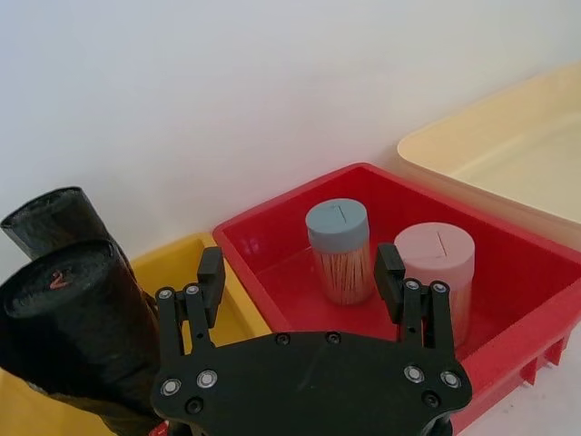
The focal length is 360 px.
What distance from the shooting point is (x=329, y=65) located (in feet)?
1.157

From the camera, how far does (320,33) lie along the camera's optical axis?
1.105ft

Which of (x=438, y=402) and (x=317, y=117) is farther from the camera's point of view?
(x=317, y=117)

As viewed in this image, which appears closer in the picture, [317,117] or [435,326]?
[435,326]

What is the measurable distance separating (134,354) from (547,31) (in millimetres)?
634

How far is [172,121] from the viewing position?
294mm

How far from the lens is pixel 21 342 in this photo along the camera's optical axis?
0.432 feet

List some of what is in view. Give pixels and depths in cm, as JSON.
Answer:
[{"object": "garbage bag", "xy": [80, 338], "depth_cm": 13.6}]

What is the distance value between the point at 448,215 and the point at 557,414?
0.477ft

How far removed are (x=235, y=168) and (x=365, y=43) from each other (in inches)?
7.40

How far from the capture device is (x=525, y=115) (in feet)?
1.608

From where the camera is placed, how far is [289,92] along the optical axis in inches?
13.39

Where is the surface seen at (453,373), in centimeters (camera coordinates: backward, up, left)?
(-10.5, -4.6, -4.9)

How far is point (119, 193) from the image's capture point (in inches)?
11.71

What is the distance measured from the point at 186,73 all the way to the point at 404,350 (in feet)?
0.871

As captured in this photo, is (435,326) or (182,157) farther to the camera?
(182,157)

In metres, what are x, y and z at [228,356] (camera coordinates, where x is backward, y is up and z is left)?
(-0.109, -0.042, 0.019)

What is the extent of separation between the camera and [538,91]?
487 mm
